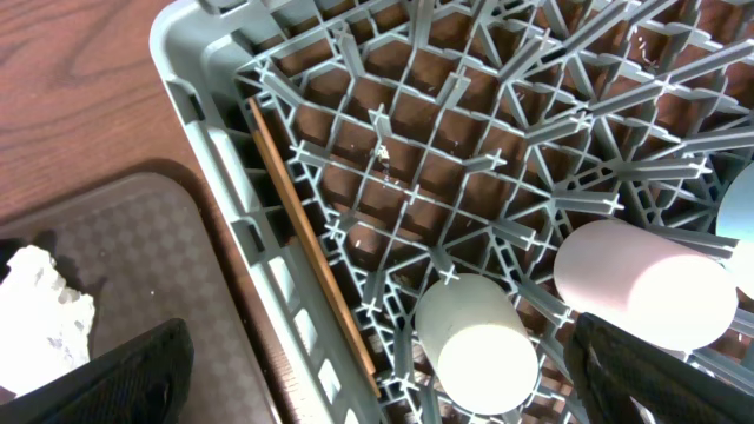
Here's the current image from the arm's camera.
Along the image's vertical axis, the white cup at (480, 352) is displaced from the grey rack at (610, 160) in this direction: down.
Relative to the grey rack at (610, 160), the gripper is on the left.
In this picture, the grey rack at (610, 160) is positioned, with respect to the white cup, to the right.
